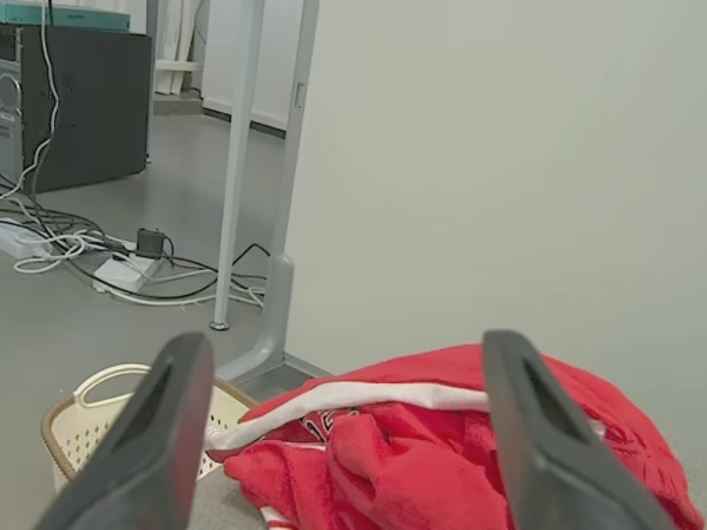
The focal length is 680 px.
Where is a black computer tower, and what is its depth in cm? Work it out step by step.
Position in the image: (103, 69)
Endpoints: (54, 189), (64, 27)
Size in pixels = √((64 - 54)² + (189 - 27)²) = 162 px
Actual size ≈ 41.0 cm
Distance from the camera = focal length · actual size / size in pixels = 680 · 41.0 / 162 = 172.1 cm
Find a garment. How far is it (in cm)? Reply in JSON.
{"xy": [360, 457], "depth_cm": 28.3}
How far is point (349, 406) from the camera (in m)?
0.341
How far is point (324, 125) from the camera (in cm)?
94.4
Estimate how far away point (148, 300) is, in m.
1.369
